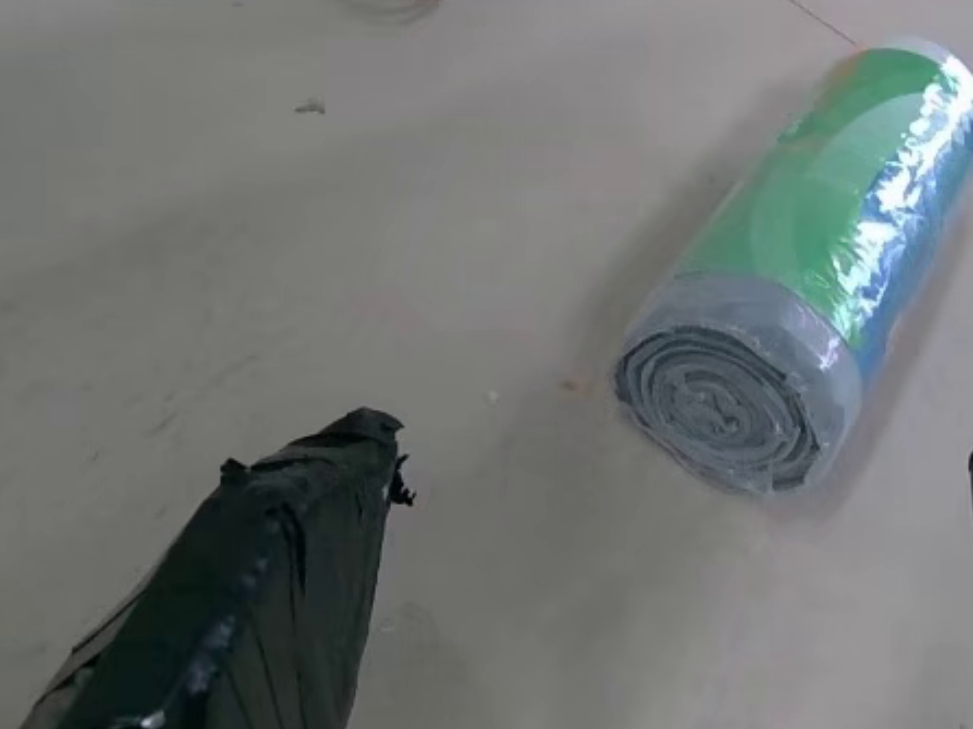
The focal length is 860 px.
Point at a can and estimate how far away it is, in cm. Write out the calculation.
Location: (810, 260)
Edge pixels: (722, 203), (902, 311)
Size in the image = √((902 - 722)² + (311 - 203)²) = 210 px
Physical size ≈ 5.1 cm
Distance from the camera = focal length × physical size / size in the image = 860 × 5.1 / 210 = 20.9 cm
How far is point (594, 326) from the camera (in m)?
0.22
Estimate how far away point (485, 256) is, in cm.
22.2
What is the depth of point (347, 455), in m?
0.09
